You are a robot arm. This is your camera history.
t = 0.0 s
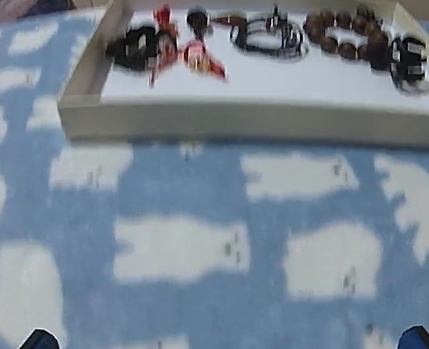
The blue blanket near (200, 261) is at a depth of 21.6 centimeters.
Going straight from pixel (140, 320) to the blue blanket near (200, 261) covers 4.6 centimeters.
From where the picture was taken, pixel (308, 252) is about 22.0 centimeters away.
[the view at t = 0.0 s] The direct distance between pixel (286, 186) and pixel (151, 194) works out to 8.4 centimeters.
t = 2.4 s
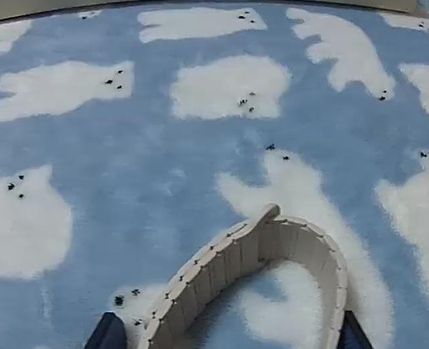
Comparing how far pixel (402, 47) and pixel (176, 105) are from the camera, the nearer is pixel (176, 105).
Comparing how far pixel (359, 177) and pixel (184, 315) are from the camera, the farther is pixel (359, 177).
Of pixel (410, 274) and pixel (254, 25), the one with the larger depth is pixel (254, 25).
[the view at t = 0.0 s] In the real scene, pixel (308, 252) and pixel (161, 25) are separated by 30.0 centimeters, point to point.
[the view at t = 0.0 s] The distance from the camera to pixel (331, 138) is 28.2 centimeters.
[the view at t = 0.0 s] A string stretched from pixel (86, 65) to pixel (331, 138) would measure 20.0 centimeters.
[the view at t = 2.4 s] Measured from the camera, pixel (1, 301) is 12.1 centimeters away.
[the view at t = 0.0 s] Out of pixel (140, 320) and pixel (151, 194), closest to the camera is pixel (140, 320).
